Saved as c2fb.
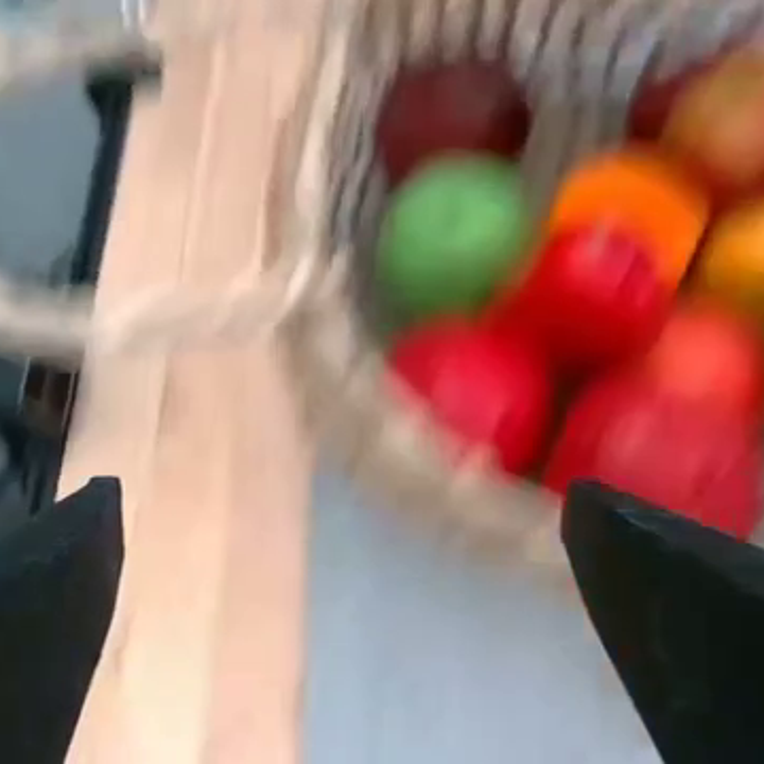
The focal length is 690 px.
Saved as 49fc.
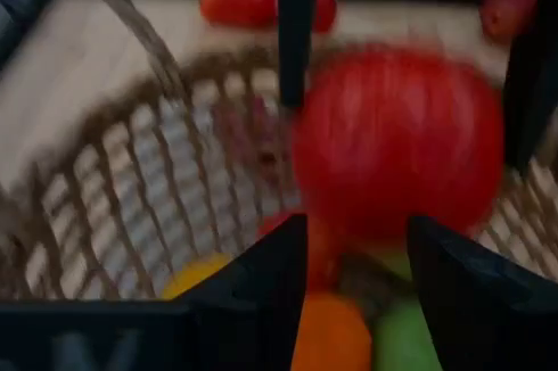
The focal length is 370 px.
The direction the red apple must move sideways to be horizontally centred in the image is left.
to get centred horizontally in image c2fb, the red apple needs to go left.
